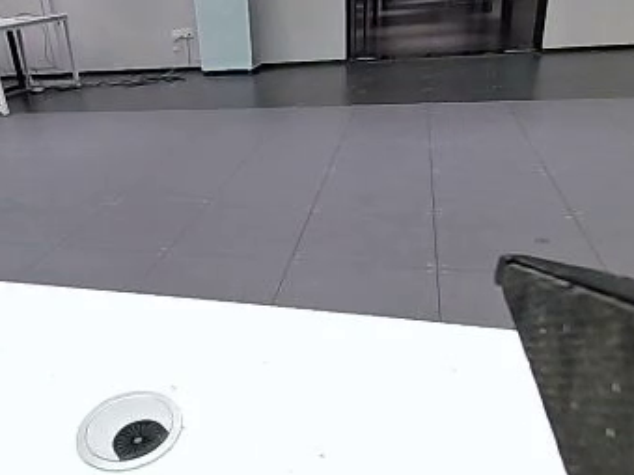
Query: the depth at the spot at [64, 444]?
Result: Roughly 293 mm.
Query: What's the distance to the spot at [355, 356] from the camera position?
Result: Roughly 364 mm from the viewpoint.
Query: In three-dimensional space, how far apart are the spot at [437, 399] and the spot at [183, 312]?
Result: Somewhere around 184 mm.
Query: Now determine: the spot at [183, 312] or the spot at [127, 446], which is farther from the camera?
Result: The spot at [183, 312].
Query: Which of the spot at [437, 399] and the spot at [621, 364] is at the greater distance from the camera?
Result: The spot at [437, 399] is further away.
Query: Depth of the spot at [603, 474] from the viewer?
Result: It's roughly 78 mm from the lens.
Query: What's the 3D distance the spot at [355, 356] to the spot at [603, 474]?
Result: About 290 mm.
